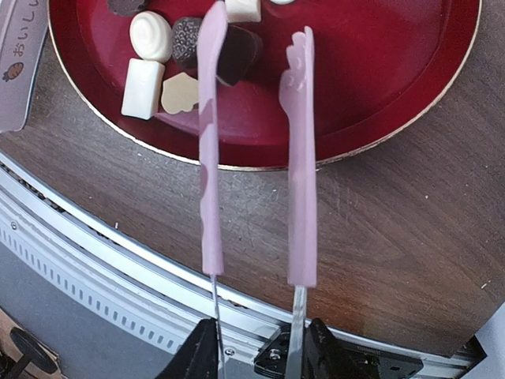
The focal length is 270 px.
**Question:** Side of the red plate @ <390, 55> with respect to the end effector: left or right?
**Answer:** right

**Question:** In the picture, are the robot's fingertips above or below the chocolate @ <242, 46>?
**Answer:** below

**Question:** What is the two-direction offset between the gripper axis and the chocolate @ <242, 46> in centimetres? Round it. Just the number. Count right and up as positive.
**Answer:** (-1, 10)

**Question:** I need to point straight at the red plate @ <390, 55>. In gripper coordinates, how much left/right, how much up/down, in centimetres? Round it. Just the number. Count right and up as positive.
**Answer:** (8, 11)

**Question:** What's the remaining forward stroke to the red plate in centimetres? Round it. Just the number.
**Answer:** 10

